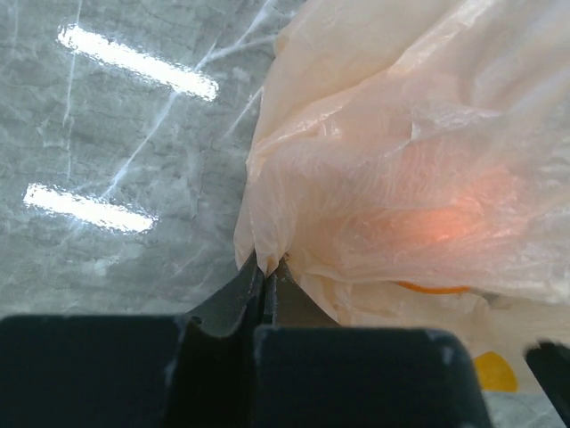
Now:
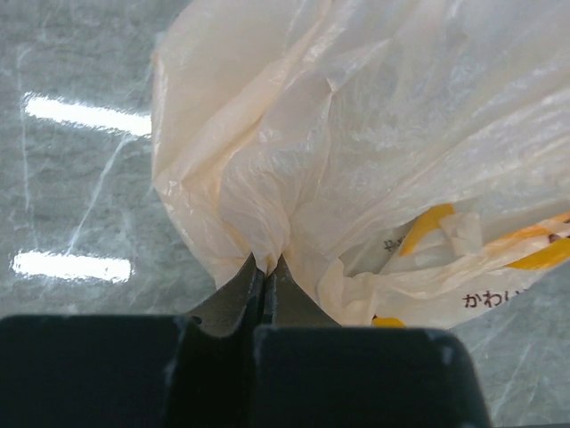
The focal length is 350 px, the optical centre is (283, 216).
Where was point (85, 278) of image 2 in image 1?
[123, 230]
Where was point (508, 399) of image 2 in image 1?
out of view
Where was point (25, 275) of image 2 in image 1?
[47, 210]
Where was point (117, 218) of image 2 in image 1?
[180, 158]
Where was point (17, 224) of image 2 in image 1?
[48, 139]
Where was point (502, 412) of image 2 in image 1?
out of view
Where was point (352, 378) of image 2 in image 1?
on the gripper
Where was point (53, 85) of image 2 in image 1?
out of view
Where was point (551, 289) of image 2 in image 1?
out of view
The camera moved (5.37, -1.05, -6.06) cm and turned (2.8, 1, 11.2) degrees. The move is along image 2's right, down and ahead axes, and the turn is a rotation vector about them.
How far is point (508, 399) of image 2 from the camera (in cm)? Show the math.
In image 1: out of view, so can't triangulate
Depth by eye ≈ 34.5 cm
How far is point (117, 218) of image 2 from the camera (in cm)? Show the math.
In image 1: (180, 158)
Lens distortion: small
With the camera's turn undone = (180, 158) rotated by (-2.8, -1, -11.2) degrees = (166, 197)
Shift in x = 166 - 117 = 49 px
Pixels from centre = 166 - 283 = -117 px
Depth = (focal length × move right - pixels from centre × move ahead) / shift = (350 × 5.37 - (-117) × (-6.06)) / 49 = (1879.5 - 709.02) / 49 = 1170.48 / 49 = 23.9 cm
